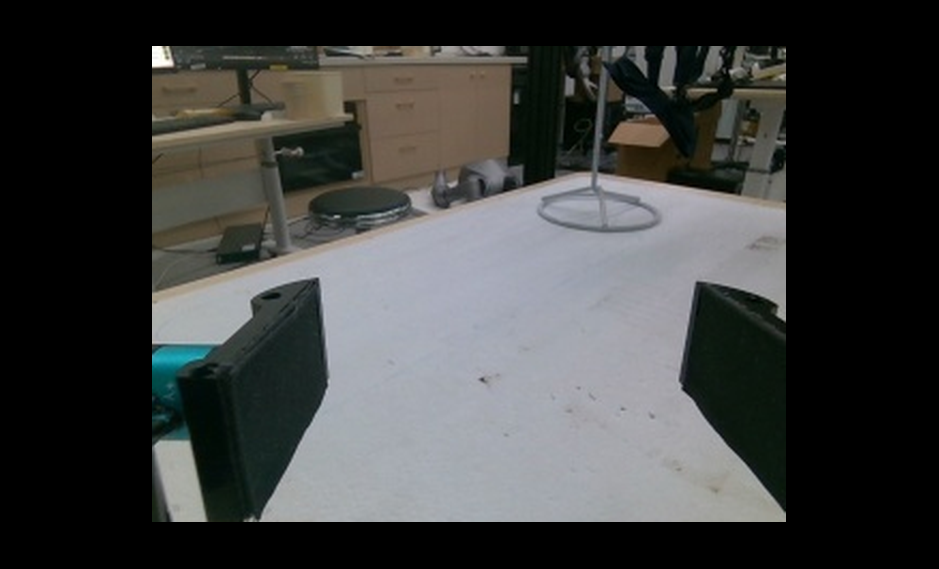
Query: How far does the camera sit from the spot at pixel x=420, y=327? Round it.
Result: 31 cm
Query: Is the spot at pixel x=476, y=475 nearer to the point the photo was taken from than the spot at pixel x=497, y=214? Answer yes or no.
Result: Yes
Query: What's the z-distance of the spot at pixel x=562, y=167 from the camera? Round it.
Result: 370 cm
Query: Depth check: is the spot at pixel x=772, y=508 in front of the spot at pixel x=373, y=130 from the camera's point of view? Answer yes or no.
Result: Yes
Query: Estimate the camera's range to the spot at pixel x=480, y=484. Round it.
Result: 20 cm
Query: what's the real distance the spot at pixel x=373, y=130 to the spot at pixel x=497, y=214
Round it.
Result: 257 cm
